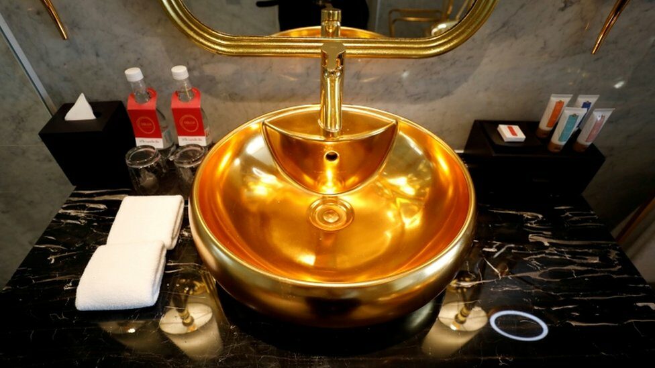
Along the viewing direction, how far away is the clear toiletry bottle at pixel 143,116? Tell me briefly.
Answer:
From the lens, the clear toiletry bottle at pixel 143,116 is about 75.0 cm away.
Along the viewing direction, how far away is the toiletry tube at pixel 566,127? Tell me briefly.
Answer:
From the lens, the toiletry tube at pixel 566,127 is about 71.9 cm away.
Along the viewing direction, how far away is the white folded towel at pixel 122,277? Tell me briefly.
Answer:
From the lens, the white folded towel at pixel 122,277 is about 61.1 cm away.
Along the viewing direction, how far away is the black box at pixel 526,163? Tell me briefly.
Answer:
From the lens, the black box at pixel 526,163 is about 74.2 cm away.
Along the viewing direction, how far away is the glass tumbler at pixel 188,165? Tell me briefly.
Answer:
From the lens, the glass tumbler at pixel 188,165 is about 74.9 cm away.
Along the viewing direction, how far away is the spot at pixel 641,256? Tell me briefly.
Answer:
From the lens, the spot at pixel 641,256 is about 99.7 cm away.
